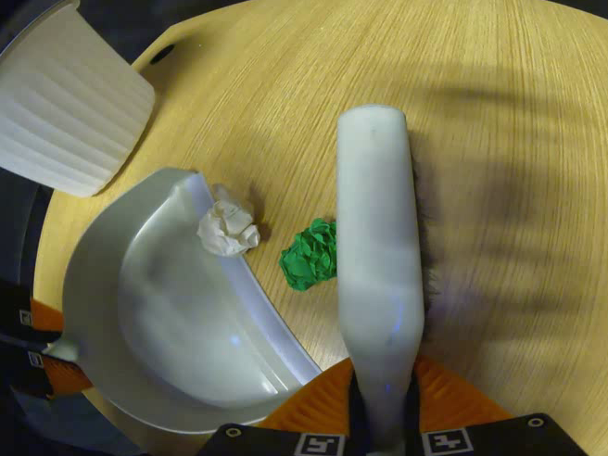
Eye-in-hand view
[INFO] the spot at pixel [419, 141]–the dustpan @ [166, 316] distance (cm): 22.5
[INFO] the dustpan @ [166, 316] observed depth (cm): 20.2
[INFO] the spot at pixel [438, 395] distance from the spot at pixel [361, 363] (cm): 3.2
